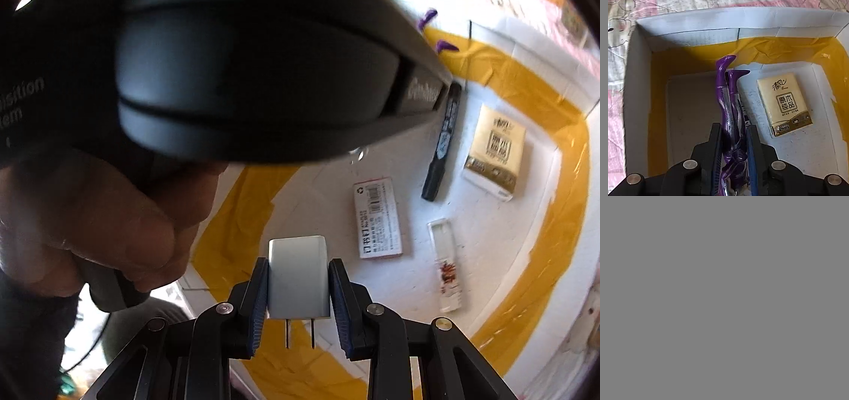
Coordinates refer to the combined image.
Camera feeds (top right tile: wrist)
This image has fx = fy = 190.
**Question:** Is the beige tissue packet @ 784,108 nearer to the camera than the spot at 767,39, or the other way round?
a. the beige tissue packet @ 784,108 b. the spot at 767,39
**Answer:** b

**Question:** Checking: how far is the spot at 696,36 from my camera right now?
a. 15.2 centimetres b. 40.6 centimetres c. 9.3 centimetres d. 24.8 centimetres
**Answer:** a

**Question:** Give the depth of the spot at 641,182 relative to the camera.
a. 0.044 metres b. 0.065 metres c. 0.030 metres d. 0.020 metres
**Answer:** b

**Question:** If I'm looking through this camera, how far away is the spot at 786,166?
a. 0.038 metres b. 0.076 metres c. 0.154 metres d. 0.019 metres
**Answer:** b

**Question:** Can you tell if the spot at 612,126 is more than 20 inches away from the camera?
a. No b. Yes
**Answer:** a

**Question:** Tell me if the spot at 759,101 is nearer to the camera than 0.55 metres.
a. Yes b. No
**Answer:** a

